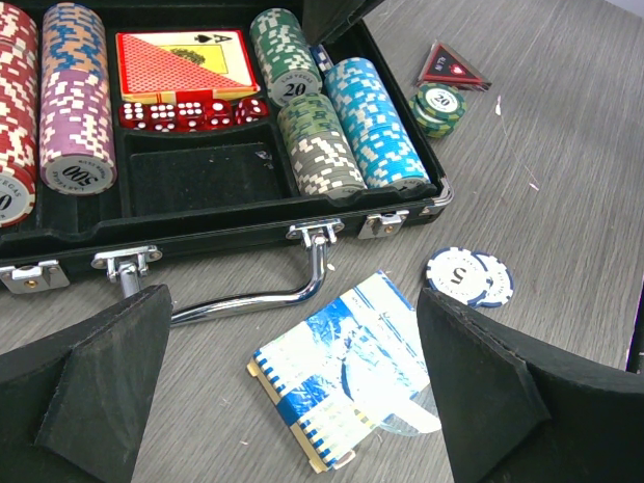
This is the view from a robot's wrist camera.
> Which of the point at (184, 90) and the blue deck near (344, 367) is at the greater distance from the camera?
point at (184, 90)
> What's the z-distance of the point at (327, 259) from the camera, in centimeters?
28.7
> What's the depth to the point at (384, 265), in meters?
0.294
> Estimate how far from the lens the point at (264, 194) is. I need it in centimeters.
29.4
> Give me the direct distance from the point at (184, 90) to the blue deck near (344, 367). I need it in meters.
0.208
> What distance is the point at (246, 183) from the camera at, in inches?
11.7
